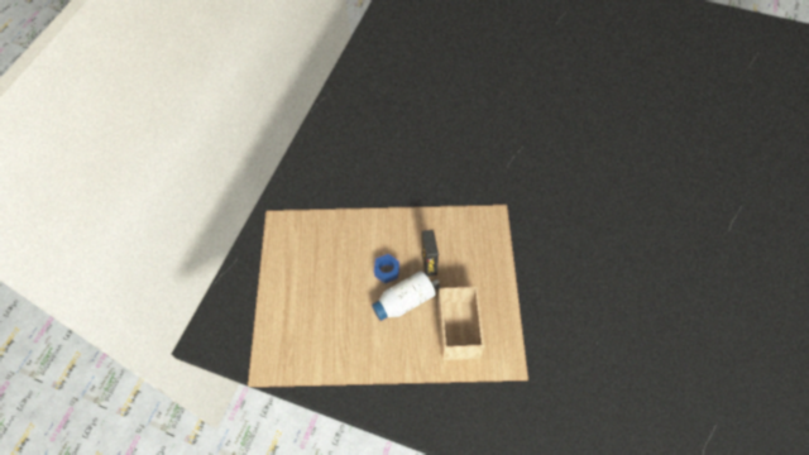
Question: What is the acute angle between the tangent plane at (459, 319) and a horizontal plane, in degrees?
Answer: 0

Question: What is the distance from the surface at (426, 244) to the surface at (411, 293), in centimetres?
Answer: 8

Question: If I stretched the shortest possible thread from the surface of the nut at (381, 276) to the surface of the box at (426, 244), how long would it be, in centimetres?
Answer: 4

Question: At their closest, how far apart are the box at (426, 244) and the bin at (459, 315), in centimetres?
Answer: 5

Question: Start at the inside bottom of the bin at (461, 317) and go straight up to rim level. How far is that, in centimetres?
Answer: 5

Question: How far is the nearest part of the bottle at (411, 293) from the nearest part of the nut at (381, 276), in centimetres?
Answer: 2

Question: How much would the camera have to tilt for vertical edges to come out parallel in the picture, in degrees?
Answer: 61

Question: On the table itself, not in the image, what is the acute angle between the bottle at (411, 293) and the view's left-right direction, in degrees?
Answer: 32

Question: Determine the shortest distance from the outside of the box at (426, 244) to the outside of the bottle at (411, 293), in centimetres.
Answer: 1

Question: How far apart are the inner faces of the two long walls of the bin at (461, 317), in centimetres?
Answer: 5

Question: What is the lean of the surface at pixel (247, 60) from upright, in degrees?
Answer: 0

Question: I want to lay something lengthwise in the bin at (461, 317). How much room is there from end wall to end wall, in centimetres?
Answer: 9

